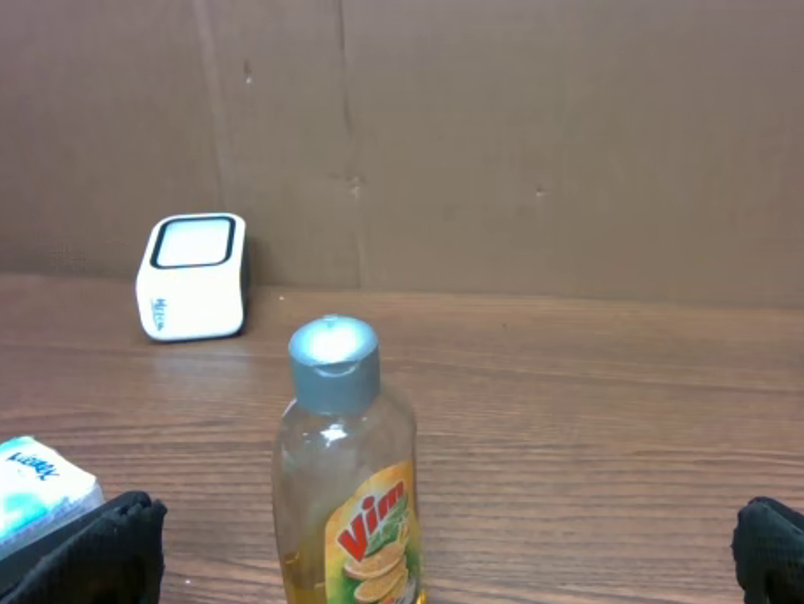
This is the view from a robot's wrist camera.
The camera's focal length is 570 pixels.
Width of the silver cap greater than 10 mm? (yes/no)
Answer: yes
